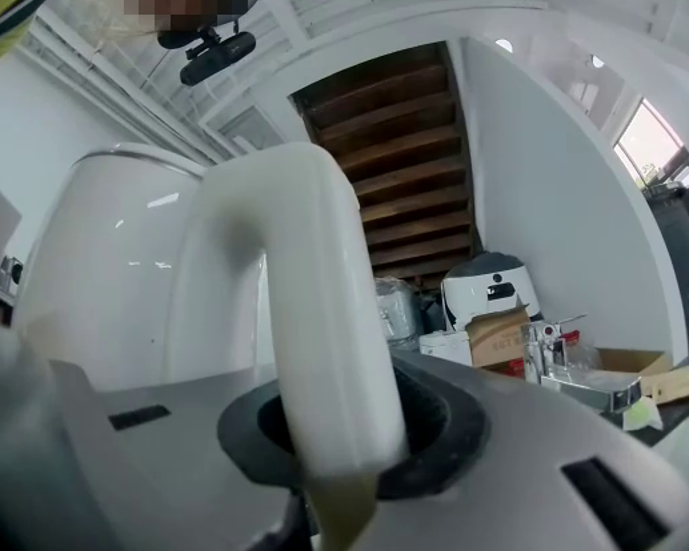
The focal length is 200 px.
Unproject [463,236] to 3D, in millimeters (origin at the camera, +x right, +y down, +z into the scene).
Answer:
(1310, -419, 1983)

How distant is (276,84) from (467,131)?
1.549 meters

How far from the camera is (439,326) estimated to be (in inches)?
72.72

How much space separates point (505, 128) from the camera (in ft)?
2.820

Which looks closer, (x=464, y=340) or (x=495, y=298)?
(x=464, y=340)

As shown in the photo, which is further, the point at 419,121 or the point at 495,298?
the point at 419,121

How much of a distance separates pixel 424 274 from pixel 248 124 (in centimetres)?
253.4

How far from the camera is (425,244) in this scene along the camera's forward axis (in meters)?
2.138

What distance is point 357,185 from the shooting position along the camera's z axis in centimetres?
182.2

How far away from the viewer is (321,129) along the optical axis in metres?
1.538

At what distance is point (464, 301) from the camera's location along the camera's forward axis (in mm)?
1080

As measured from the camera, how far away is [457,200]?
1659mm

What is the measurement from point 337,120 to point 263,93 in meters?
0.664

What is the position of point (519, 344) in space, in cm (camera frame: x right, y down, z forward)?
(76.3, 32.2, 69.8)

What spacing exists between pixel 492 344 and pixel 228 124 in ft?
8.672

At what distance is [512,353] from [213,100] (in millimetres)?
2803

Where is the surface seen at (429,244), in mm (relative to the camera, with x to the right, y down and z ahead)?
(955, -343, 2117)

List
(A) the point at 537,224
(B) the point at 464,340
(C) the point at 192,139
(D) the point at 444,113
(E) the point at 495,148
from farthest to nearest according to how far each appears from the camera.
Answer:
1. (C) the point at 192,139
2. (D) the point at 444,113
3. (E) the point at 495,148
4. (A) the point at 537,224
5. (B) the point at 464,340

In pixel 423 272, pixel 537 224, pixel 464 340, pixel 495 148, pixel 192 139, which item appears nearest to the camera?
pixel 464 340

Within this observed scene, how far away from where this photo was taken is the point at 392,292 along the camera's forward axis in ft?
4.486

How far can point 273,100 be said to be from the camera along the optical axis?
121.6cm

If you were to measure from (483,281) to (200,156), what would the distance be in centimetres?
264.6
